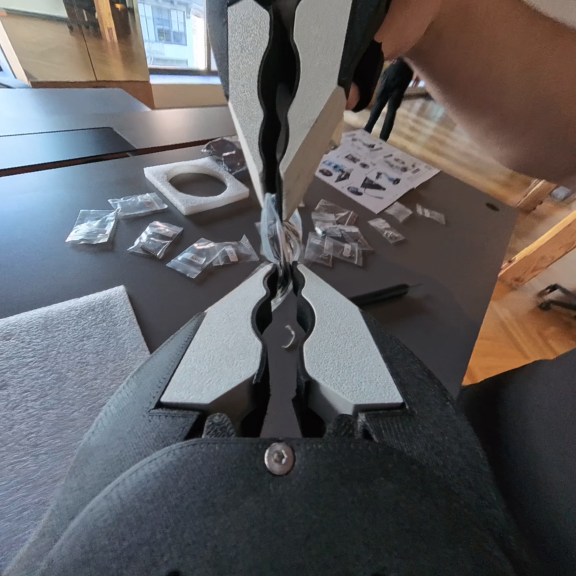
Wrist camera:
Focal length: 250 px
Which is nearer to us in this shot, the dark table at (73,280) or the spot at pixel (256,275)?
Answer: the spot at pixel (256,275)
depth from camera for the black screwdriver at (380,292)
Answer: approx. 12.5 inches
i need the depth for the spot at pixel (552,329)
Answer: approx. 81.7 inches
